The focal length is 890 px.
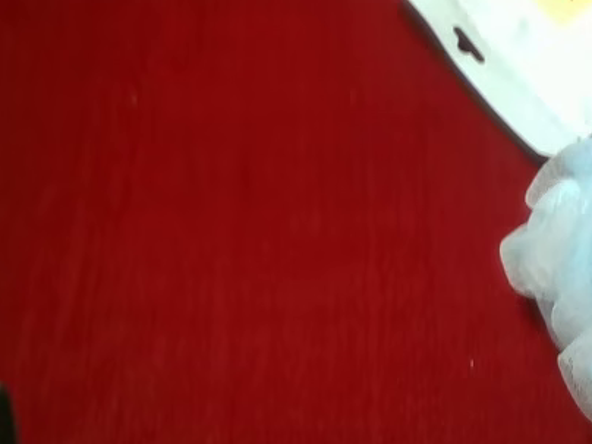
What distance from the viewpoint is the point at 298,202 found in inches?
15.73

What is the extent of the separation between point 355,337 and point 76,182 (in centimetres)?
14.5

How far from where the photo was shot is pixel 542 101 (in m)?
0.404

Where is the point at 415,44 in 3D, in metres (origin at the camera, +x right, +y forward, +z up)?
(0.058, 0.432, 0.087)

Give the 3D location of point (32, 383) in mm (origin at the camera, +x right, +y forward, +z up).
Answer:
(-106, 372, -65)

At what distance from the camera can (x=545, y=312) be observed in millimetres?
316

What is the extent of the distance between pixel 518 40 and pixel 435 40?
41 mm

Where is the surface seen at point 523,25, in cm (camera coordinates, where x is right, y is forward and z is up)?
(10.8, 41.8, 9.4)

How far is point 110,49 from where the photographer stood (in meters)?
0.440

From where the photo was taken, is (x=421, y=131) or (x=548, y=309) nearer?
(x=548, y=309)

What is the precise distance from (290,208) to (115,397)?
0.109 metres

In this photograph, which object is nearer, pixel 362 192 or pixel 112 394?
pixel 112 394

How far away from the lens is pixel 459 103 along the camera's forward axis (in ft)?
1.365

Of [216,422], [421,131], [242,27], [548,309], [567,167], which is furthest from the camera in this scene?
[242,27]

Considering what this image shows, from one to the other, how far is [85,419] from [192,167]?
0.391ft

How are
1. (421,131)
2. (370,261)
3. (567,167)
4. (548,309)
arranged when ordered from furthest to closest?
(421,131) → (370,261) → (567,167) → (548,309)

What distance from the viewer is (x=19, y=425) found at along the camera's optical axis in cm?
36.5

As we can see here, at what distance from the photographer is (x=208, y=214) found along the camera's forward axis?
15.73 inches

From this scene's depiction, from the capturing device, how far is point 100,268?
392 mm

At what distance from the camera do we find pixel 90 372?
0.373 metres

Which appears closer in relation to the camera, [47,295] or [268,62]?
[47,295]

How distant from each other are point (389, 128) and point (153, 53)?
0.121 meters

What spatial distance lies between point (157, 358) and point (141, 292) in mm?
30
